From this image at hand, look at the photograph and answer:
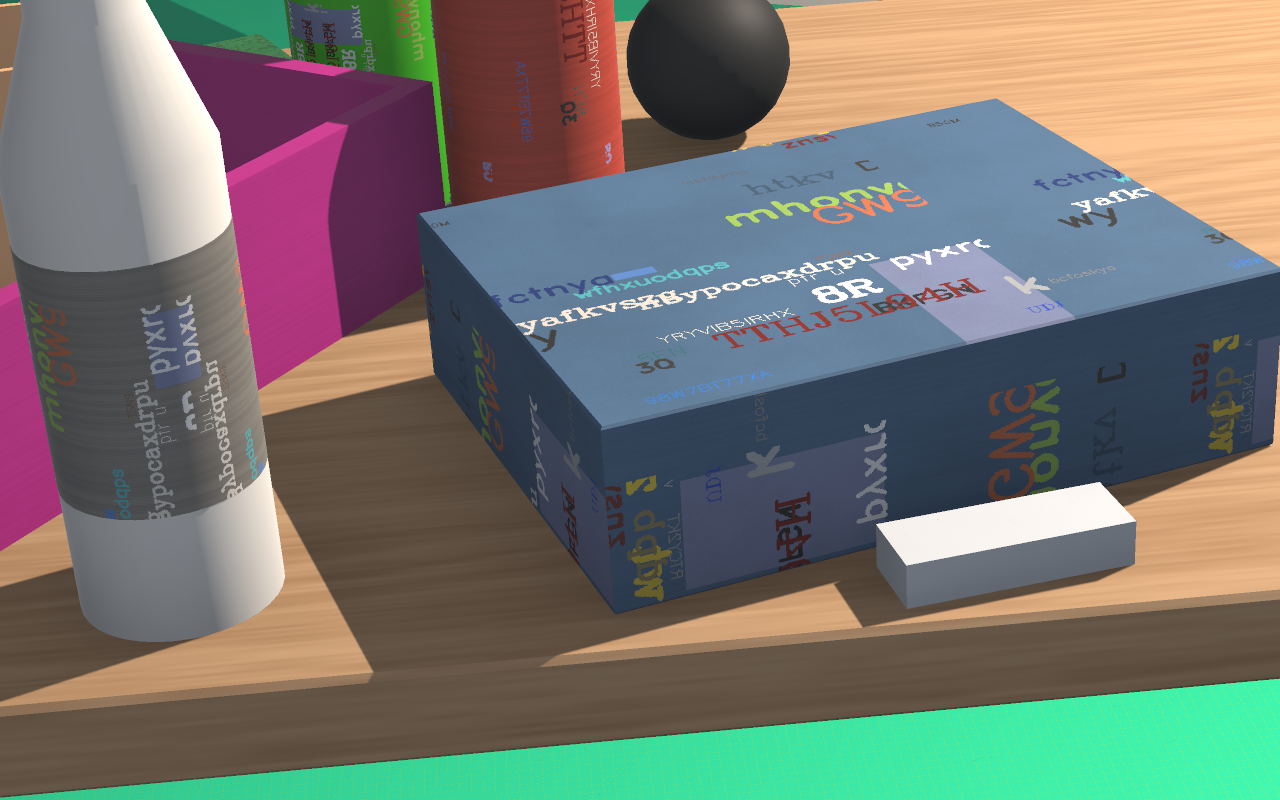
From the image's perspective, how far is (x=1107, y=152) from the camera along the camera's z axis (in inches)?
38.12

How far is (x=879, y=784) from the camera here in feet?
6.569

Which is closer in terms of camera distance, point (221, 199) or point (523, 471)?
point (221, 199)

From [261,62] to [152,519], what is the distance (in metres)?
0.291

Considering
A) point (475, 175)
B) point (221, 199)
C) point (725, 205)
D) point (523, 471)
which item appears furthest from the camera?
point (475, 175)

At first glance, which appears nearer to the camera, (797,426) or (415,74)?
(797,426)

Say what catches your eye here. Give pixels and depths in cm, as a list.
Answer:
- ball (708, 64): 96.5 cm
- box (839, 342): 68.4 cm

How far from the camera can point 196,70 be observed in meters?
0.917

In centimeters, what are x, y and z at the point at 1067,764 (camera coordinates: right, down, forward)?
(36.3, 30.9, 201.1)

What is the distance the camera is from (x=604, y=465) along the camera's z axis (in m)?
0.651

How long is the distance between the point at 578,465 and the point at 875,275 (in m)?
0.118

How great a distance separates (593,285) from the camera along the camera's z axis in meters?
0.731

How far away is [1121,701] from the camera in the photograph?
208.9cm

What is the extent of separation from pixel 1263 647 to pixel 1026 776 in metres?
1.361

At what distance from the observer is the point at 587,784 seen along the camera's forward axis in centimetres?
202.7

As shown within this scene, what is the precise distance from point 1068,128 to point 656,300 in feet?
1.109

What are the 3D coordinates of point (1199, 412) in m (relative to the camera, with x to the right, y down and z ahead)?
(0.170, 0.004, 0.722)

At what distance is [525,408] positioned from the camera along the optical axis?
71.5 centimetres
